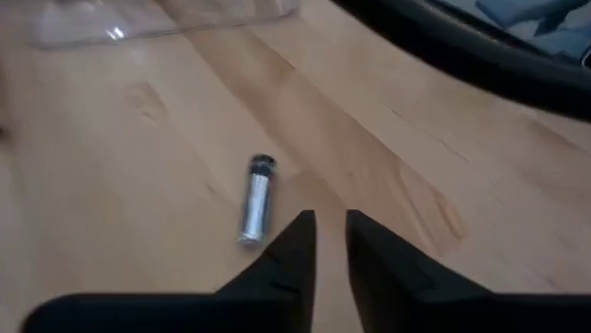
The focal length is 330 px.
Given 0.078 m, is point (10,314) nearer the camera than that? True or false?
False
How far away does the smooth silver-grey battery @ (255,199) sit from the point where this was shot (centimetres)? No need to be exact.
Roughly 16 cm
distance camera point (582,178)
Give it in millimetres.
Roughly 175 mm
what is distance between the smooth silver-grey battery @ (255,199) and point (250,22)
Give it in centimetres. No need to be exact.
Roughly 17 cm
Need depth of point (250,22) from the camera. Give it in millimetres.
Roughly 268 mm
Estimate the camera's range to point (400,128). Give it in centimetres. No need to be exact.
Roughly 20 cm
